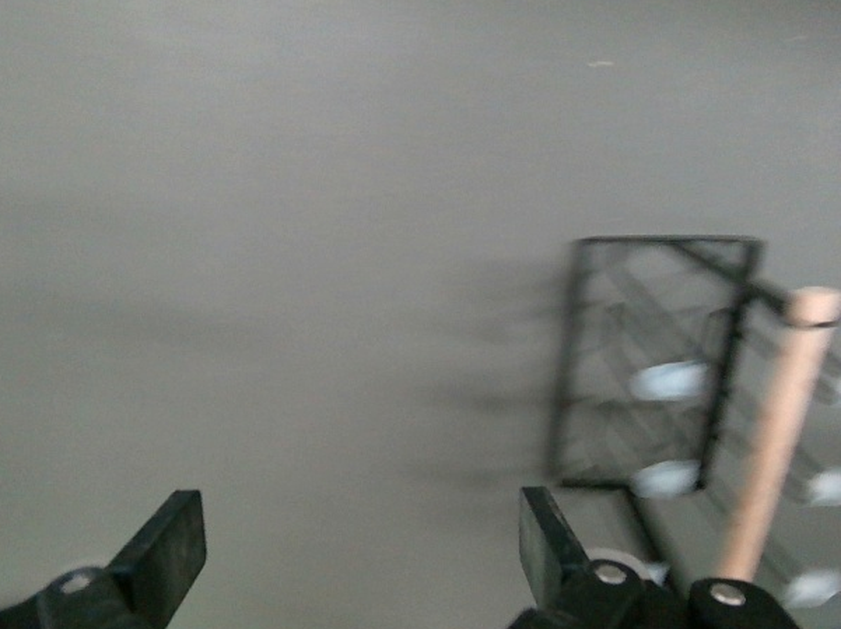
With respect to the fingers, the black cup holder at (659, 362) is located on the right.
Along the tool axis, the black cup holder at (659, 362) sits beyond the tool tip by 29 cm.
